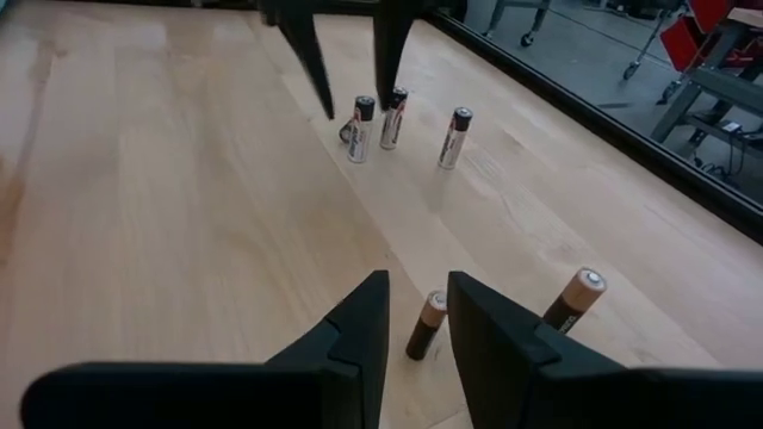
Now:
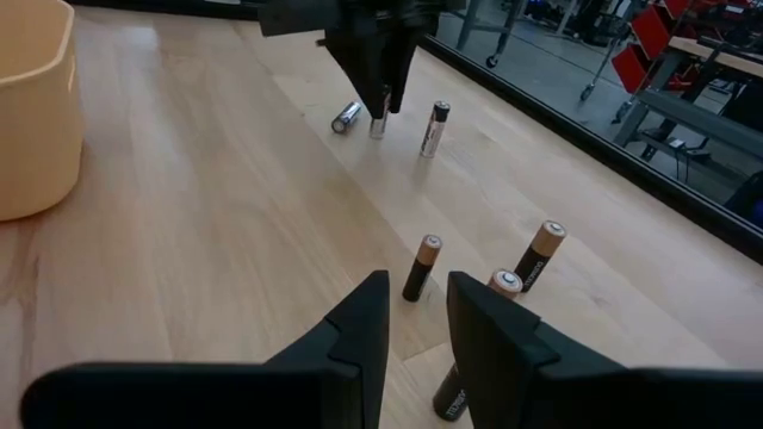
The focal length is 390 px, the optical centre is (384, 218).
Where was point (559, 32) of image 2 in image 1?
[602, 5]
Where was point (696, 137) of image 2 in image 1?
[755, 120]
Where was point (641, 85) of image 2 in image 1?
[693, 62]
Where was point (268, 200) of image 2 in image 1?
[261, 228]
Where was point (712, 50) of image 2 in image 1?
out of view
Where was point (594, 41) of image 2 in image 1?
[640, 13]
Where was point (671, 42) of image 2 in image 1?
[731, 14]
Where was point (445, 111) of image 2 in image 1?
[466, 119]
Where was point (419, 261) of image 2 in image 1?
[423, 321]
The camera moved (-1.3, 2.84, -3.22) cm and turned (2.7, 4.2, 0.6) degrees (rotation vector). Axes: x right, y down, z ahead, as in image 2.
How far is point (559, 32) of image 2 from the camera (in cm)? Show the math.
Same point in image 1: (602, 5)
Lens distortion: small
Without the rotation = (602, 5) rotated by (-2.7, -4.2, -0.6) degrees = (559, 33)
Disparity in y = 33 - 32 = 1 px, too small to triangulate
Depth ≈ 414.1 cm
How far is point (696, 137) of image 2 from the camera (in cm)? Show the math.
Same point in image 1: (755, 120)
Lens distortion: small
Without the rotation = (755, 120) rotated by (-2.7, -4.2, -0.6) degrees = (700, 141)
Disparity in x = 700 - 696 = 4 px, too small to triangulate
Depth ≈ 223.5 cm
